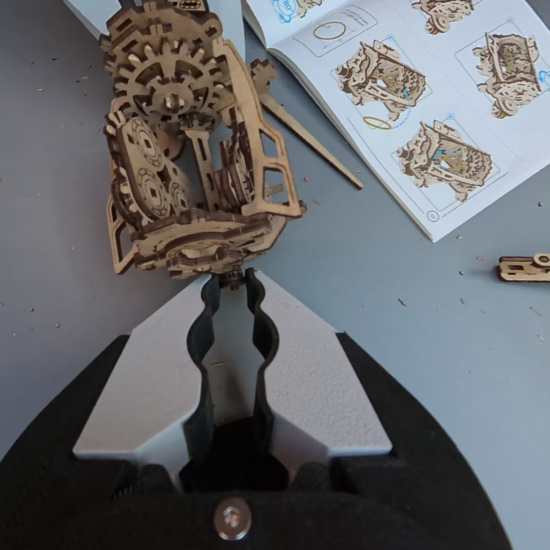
Prompt: Camera distance of point 266,228? Measure in centimetres. Round it.
Response: 11

Prompt: What distance separates point 330,319 from the camera? Measure in centimetres. Round it.
Response: 16

Prompt: Tell me the distance from the camera to point 191,243. Measure in centimetres. Round it.
Response: 10

